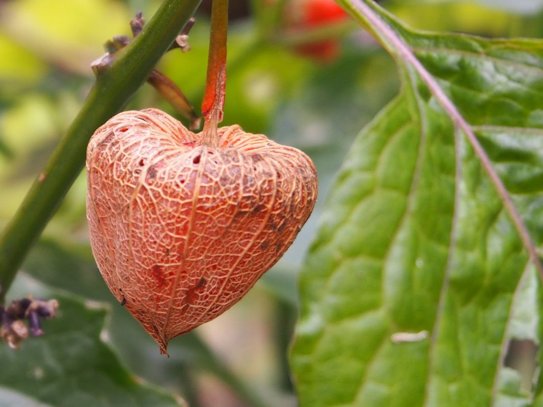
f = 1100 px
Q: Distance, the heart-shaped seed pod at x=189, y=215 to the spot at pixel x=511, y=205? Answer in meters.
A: roughly 0.08 meters
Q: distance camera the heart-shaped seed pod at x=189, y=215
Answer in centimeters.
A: roughly 19 centimeters
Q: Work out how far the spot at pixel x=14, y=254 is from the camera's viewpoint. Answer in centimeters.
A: roughly 21 centimeters
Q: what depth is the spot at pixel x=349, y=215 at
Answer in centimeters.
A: roughly 22 centimeters
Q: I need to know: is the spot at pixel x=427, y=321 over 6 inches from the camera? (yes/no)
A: yes
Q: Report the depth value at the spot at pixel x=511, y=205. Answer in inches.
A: roughly 9 inches
